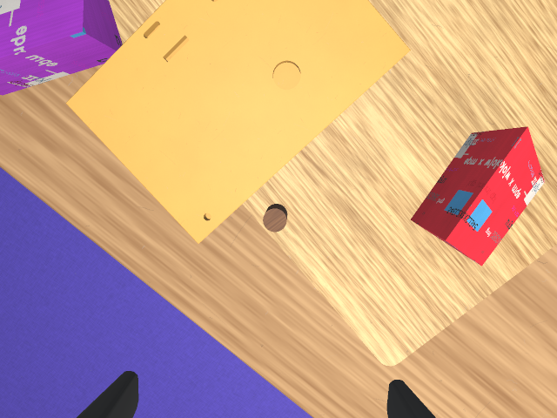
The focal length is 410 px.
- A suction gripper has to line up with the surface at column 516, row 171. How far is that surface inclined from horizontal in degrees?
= 48
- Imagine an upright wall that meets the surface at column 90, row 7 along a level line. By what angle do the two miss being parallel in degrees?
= 0
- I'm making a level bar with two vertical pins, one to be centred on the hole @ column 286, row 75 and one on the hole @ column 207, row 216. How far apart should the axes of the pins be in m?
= 0.118
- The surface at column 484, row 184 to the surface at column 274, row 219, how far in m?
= 0.151
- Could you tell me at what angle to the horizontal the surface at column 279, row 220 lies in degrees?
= 0
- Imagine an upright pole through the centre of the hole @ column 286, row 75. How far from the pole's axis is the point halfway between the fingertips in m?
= 0.119
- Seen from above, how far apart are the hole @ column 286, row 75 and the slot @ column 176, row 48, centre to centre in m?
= 0.081
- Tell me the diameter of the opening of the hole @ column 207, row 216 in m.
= 0.006
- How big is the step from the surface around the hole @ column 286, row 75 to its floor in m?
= 0.006
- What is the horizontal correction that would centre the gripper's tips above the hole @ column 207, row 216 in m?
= 0.060
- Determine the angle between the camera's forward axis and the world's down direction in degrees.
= 8
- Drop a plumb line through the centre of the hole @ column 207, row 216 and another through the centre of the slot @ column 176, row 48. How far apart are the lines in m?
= 0.123
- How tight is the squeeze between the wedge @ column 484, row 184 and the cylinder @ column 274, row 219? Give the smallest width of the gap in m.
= 0.105
